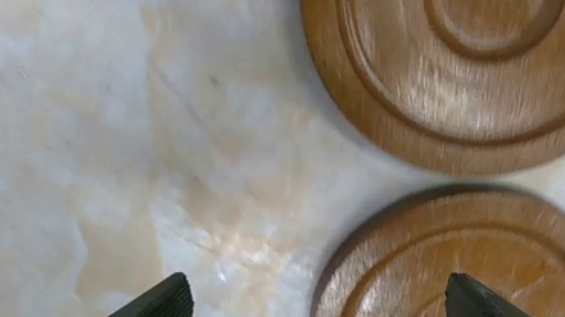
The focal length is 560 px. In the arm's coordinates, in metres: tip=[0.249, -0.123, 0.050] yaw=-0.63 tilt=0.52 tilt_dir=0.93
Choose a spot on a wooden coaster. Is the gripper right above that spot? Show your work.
Wooden coaster: pixel (496, 235)
Going straight down, the gripper lands at: (318, 232)
Gap right in the picture ≈ 0.059 m
Gap up in the picture ≈ 0.001 m
Picture right, in the arm's axes = (cos(yaw), sin(yaw)) = (cos(-0.63), sin(-0.63)) = (0.808, -0.589)
Picture up, in the arm's axes = (-sin(yaw), cos(yaw)) = (0.589, 0.808)
Move = gap right × picture right + gap up × picture up = 0.059 × (0.808, -0.589) + 0.001 × (0.589, 0.808) = (0.048, -0.034) m
New position = tip + move = (0.249, -0.123) + (0.048, -0.034) = (0.297, -0.157) m
Length of the move = √(0.048² + (-0.034)²) = 0.059 m
Lined up (within 0.02 m)? 0.059 ≥ 0.02, so no
